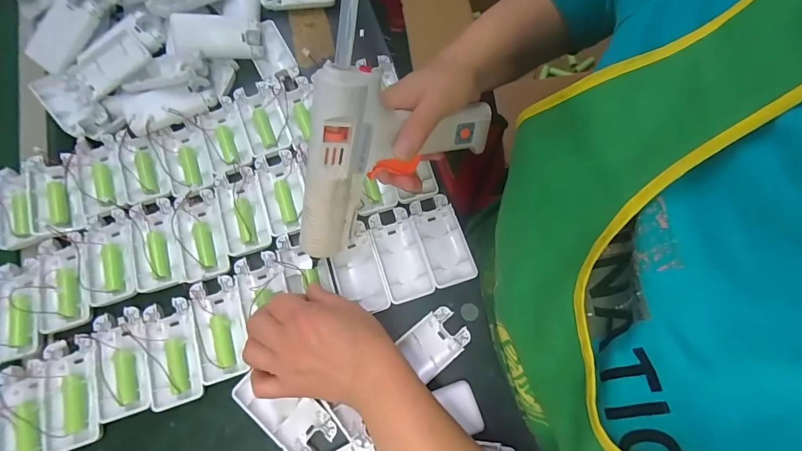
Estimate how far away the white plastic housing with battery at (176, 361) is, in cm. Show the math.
Edge pixels: (172, 298), (182, 403)
True size ≈ 9.8 cm
Apparent size = √((182 − 172)² + (403 − 298)²) = 105 px
Focal length ≈ 390 px
Distance from the camera = focal length × true size ÷ apparent size = 390 × 9.8 ÷ 105 = 36.4 cm
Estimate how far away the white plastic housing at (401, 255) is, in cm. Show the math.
Edge pixels: (393, 209), (421, 297)
True size ≈ 9.4 cm
Apparent size = √((421 − 393)² + (297 − 209)²) = 92 px
Distance from the camera = focal length × true size ÷ apparent size = 390 × 9.4 ÷ 92 = 39.8 cm
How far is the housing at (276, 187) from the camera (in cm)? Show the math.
Edge pixels: (279, 152), (299, 229)
True size ≈ 8.7 cm
Apparent size = √((299 − 279)² + (229 − 152)²) = 80 px
Distance from the camera = focal length × true size ÷ apparent size = 390 × 8.7 ÷ 80 = 42.4 cm
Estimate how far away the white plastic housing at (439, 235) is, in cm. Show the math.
Edge pixels: (434, 196), (465, 281)
True size ≈ 9.4 cm
Apparent size = √((465 − 434)² + (281 − 196)²) = 90 px
Distance from the camera = focal length × true size ÷ apparent size = 390 × 9.4 ÷ 90 = 40.7 cm
